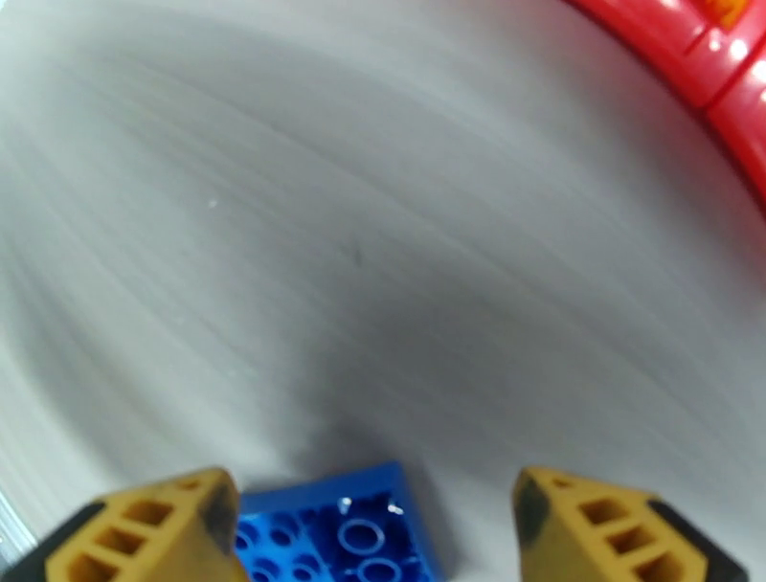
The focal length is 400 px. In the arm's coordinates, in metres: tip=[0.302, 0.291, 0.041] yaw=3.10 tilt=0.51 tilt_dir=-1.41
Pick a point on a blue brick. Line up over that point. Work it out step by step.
Blue brick: pixel (334, 532)
Spot straight below the gripper: (396, 453)
Offset right in the picture ≈ -0.017 m
Offset up in the picture ≈ -0.024 m
Picture right, in the arm's axes = (cos(yaw), sin(yaw)) = (cos(3.10), sin(3.10)) = (-0.999, 0.042)
Picture up, in the arm's axes = (-sin(yaw), cos(yaw)) = (-0.042, -0.999)
Move = offset right · picture right + offset up · picture up = -0.017 · (-0.999, 0.042) + (-0.024) · (-0.042, -0.999) = (0.018, 0.023) m
Goal = tip + move = (0.302, 0.291) + (0.018, 0.023) = (0.320, 0.314) m
Distance to move = √(0.018² + 0.023²) = 0.029 m
Lined up before moving (within 0.02 m)? 0.029 ≥ 0.02, so no
